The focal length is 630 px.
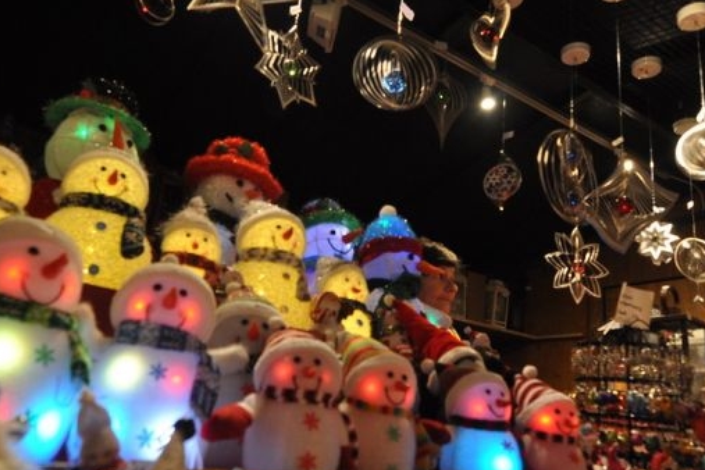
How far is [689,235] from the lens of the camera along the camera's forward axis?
4.20 meters

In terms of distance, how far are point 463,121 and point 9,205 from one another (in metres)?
2.54

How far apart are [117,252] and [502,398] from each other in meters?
0.86

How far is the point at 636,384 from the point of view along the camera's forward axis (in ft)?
6.85

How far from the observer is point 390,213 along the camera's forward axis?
85.8 inches

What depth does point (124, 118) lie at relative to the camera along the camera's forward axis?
65.9 inches

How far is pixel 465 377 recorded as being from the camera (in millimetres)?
1327

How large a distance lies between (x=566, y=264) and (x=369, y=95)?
1.76 meters

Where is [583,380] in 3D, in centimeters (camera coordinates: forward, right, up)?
(221, 80, -50)

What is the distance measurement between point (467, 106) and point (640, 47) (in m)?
0.84

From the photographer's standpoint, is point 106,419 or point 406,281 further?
point 406,281

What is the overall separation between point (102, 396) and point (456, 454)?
699mm

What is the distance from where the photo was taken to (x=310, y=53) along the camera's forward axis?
2673mm

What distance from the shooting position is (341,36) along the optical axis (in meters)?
2.65

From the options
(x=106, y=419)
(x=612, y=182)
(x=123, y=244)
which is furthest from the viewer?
(x=612, y=182)

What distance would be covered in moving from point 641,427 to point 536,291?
2.99m

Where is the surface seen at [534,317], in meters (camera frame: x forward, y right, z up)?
(4.85, 1.40, -0.63)

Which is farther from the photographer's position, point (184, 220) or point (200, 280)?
point (184, 220)

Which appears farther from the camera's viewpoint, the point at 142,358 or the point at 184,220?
the point at 184,220

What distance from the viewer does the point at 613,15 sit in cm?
251

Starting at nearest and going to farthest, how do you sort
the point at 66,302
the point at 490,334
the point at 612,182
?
the point at 66,302 < the point at 612,182 < the point at 490,334

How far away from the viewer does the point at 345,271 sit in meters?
1.78

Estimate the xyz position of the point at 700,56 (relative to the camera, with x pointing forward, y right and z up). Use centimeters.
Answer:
(273, 154, 79)
